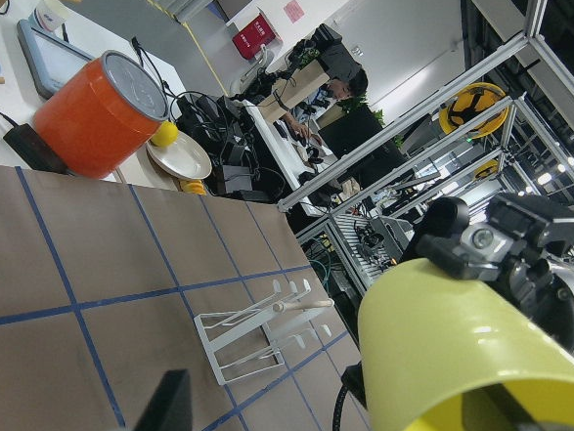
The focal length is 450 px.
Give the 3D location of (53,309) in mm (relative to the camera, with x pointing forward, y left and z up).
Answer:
(606, 311, -125)

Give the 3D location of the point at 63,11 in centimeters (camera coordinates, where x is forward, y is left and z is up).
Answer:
(114.3, 56.5, 51.6)

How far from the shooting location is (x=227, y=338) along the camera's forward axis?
81.6 cm

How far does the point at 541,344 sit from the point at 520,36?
1.361 meters

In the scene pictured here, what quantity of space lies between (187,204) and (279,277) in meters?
0.352

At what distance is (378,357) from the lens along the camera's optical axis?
0.154 meters

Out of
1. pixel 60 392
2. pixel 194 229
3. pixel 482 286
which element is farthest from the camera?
pixel 194 229

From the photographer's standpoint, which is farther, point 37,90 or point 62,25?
point 62,25

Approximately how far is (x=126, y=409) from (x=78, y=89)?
565 millimetres

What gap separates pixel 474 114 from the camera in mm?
1978

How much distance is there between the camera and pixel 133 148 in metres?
0.910

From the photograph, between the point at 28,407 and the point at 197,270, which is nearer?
the point at 28,407

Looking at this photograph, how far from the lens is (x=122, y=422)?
598 millimetres

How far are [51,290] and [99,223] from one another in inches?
6.99

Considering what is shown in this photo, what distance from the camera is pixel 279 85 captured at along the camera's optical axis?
7.766 ft

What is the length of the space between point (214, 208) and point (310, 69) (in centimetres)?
136.8

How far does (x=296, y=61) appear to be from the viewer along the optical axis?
2257 mm

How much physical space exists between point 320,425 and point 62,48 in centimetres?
106.7

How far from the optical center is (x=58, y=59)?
1050mm

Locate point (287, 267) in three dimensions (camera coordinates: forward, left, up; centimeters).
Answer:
(134.4, -0.3, -15.4)

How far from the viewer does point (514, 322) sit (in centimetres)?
14.2

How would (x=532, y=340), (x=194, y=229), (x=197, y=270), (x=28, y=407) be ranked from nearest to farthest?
(x=532, y=340)
(x=28, y=407)
(x=197, y=270)
(x=194, y=229)

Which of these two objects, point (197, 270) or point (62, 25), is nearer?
point (197, 270)
